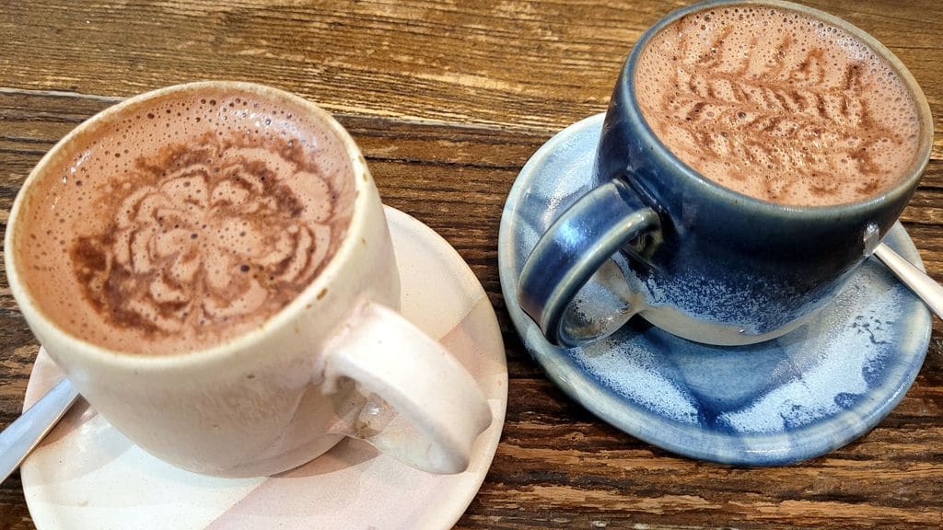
Please report the distance between the lens and the glazed ceramic rim at [238, 339]. Use inches. A rough figure will do.
Answer: 9
Which is the more distant of the blue glazed saucer at [720, 382] and the mug handle at [410, 388]?
Answer: blue glazed saucer
Now determine: pixel [361, 104] or the hot chocolate at [184, 221], which is farther from the camera?
Answer: pixel [361, 104]
Please give distance of the hot chocolate at [184, 221] from the glazed ceramic rim at [238, 339]. Use inches. A rough figure will do.
Answer: 2
Which of the two, the cream ceramic mug at [261, 362] or pixel [72, 198], is further from the camera?
Answer: pixel [72, 198]
Quick one: depth of pixel [741, 396] in inches? A rough figure will do.
Answer: 13
